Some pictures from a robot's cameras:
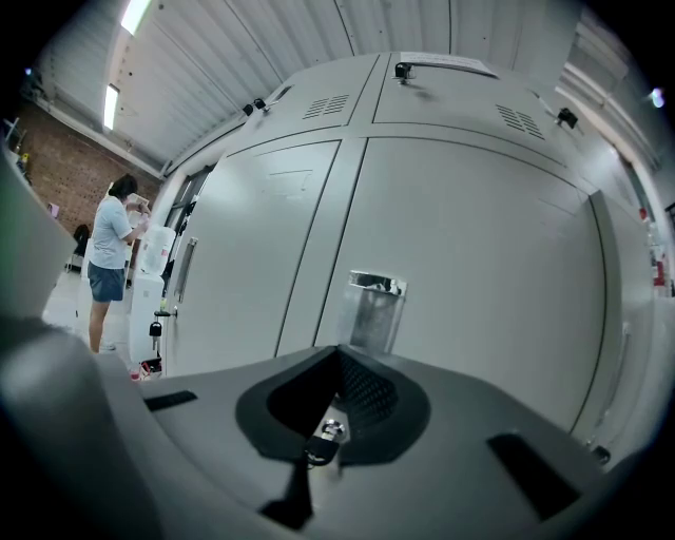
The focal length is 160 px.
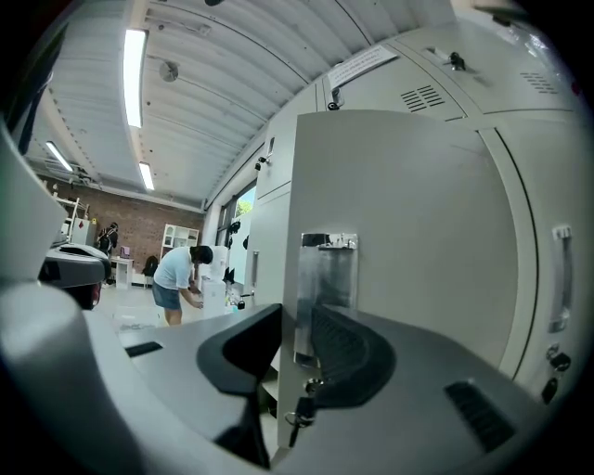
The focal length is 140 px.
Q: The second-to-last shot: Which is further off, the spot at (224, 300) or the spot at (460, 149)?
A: The spot at (224, 300)
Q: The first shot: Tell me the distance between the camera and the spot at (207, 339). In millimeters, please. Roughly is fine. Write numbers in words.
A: One hundred fifty-three millimetres
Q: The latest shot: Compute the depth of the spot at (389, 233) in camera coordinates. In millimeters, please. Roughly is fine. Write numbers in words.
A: One hundred two millimetres
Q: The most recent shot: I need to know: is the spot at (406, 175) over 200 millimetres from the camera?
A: No
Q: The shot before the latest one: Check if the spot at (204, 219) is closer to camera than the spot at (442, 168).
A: No
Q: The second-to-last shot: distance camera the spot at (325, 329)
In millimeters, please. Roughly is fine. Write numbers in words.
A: One hundred thirteen millimetres
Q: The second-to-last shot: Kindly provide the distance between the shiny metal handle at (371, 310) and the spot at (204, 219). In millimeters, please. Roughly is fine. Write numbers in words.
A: Two hundred eighty-three millimetres
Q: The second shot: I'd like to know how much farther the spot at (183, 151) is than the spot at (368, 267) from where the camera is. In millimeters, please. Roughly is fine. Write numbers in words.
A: One thousand seven hundred thirty-one millimetres
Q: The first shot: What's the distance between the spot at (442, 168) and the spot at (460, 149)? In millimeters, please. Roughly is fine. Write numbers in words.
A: Thirty-eight millimetres
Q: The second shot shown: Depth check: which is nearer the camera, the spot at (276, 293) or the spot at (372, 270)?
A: The spot at (372, 270)
